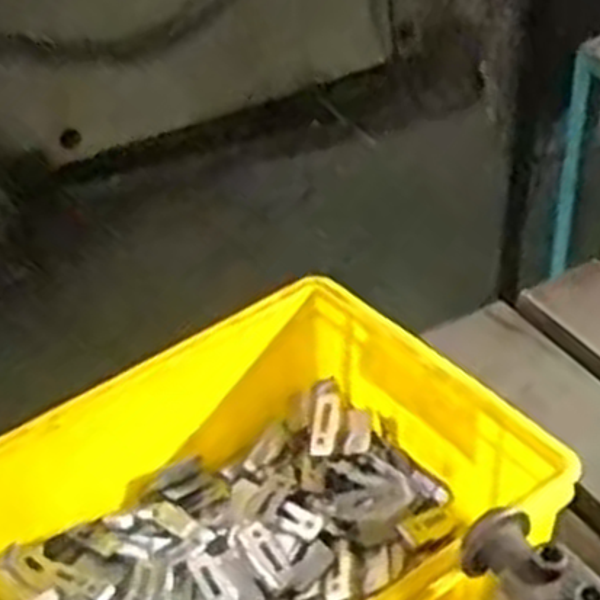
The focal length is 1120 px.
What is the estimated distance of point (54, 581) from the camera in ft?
2.33

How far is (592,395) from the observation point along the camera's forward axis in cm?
89.9

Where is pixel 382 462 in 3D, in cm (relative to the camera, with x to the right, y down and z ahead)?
(6.0, 11.8, 81.1)

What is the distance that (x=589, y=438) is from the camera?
34.16 inches

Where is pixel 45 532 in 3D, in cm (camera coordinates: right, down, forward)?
(-17.3, 15.8, 75.3)

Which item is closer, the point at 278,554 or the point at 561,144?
the point at 278,554

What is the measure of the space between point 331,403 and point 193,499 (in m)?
0.13

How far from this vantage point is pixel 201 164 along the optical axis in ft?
9.60

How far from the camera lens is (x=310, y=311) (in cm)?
82.7

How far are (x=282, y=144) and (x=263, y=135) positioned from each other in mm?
54

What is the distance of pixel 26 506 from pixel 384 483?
0.25 metres

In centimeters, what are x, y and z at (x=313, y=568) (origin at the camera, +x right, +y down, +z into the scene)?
(0.9, 17.9, 74.0)

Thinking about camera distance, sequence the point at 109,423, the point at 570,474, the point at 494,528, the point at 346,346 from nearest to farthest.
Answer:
the point at 494,528 → the point at 570,474 → the point at 109,423 → the point at 346,346

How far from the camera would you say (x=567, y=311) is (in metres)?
1.01

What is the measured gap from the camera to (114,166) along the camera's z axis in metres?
2.79

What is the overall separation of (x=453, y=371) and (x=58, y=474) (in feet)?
0.89

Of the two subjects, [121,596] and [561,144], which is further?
[561,144]

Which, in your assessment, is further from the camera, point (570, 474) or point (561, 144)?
point (561, 144)

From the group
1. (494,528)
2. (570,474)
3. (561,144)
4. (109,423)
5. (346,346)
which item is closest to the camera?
(494,528)

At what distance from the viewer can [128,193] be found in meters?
2.83

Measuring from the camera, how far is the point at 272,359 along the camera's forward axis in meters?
0.82

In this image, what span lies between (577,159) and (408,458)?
1103 mm

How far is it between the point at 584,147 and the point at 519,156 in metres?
0.26
